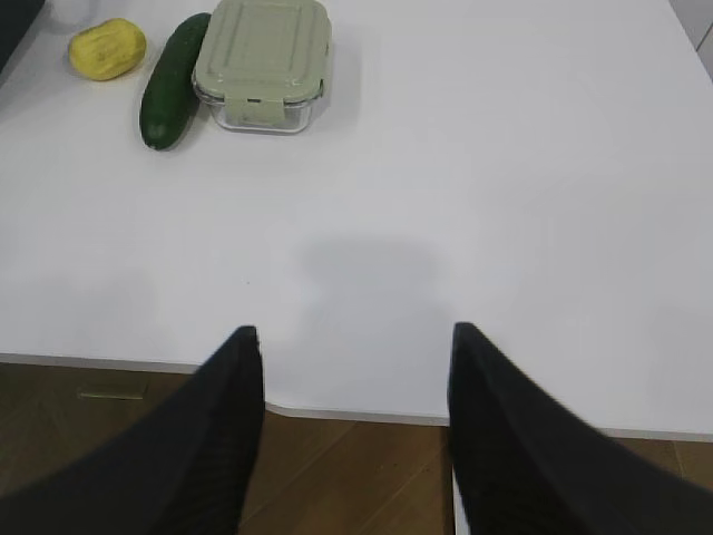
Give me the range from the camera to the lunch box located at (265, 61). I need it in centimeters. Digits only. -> 44.8
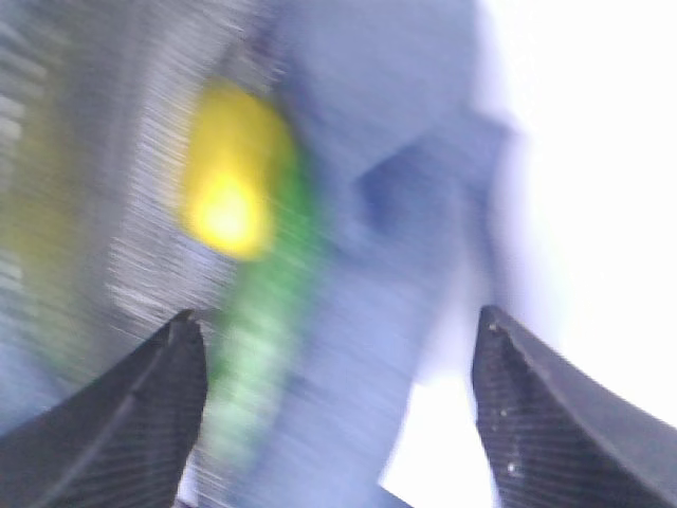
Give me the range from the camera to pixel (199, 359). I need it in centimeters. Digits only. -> 11.5
